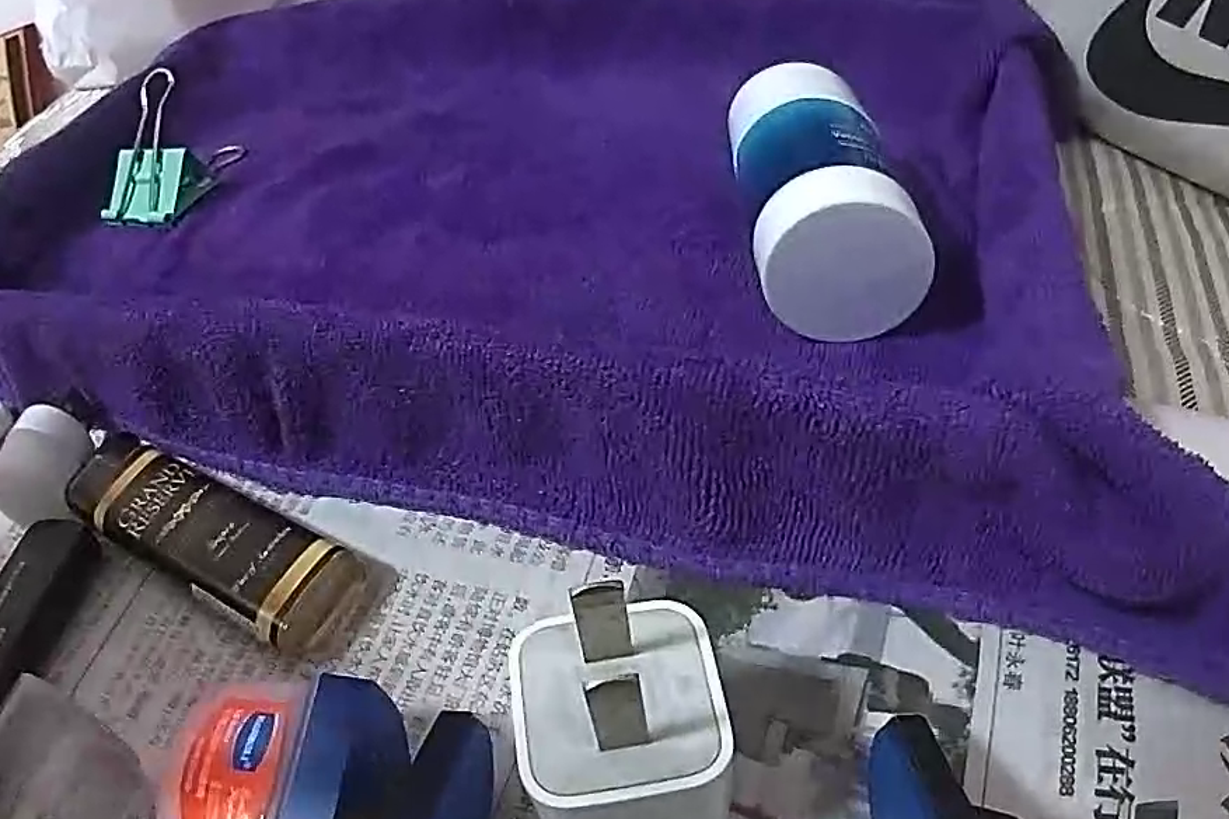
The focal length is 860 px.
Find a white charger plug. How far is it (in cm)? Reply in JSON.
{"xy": [618, 687], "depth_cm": 10.2}
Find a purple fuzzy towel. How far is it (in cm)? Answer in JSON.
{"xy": [470, 276], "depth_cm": 20.2}
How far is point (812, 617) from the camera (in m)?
0.14
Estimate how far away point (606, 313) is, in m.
0.19
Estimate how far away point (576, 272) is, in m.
0.20
